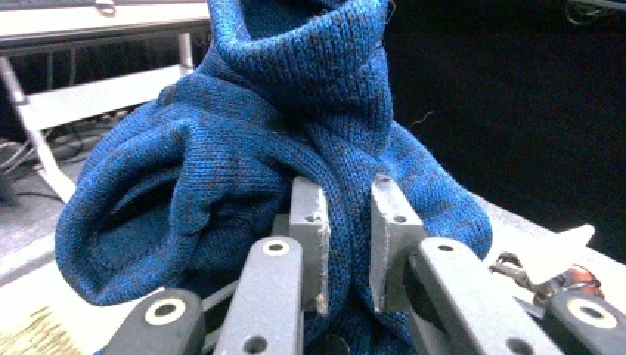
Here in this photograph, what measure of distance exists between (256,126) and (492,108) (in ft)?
4.527

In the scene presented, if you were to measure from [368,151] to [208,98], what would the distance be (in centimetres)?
5.9

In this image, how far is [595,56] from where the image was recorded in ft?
3.245

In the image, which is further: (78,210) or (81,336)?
(81,336)

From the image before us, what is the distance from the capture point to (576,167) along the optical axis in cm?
111.6

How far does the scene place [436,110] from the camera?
55.99 inches

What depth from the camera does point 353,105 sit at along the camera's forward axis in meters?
0.094

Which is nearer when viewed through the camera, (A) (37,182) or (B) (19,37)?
(B) (19,37)

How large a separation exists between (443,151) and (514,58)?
1.506 feet

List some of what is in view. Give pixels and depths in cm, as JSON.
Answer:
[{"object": "blue knit", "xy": [244, 148], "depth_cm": 10.1}]

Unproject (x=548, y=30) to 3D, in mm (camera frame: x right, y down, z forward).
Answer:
(776, -486, 1048)

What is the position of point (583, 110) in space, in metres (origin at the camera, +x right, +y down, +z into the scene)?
(0.896, -0.223, 1.052)

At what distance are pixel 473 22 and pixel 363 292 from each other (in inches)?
54.98

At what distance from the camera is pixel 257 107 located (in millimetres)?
108

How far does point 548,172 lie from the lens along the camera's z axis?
118.1cm

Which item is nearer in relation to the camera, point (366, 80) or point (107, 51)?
point (366, 80)

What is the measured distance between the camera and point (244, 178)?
0.097 m

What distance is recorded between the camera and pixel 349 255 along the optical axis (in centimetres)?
9.4
